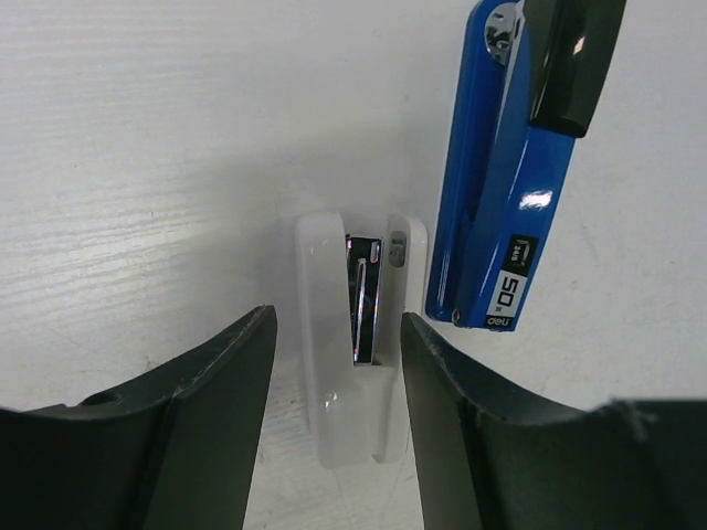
The camera sees the spot at pixel (43, 267) at a depth of 0.162 m.
Measured point to point, the shiny metal channel at (366, 298) and the small white stapler at (354, 342) are 0.018 m apart.
The distance between the lens and the spot at pixel (453, 224) is 0.194 m.
Along the camera's viewing axis, the small white stapler at (354, 342) is 0.171 m out.
Measured point to point, the spot at pixel (453, 224) and the spot at pixel (404, 304) are 0.048 m apart.
Looking through the camera, the shiny metal channel at (366, 298) is about 0.171 m away.
The distance from the camera to the spot at pixel (637, 45) is 0.221 m.
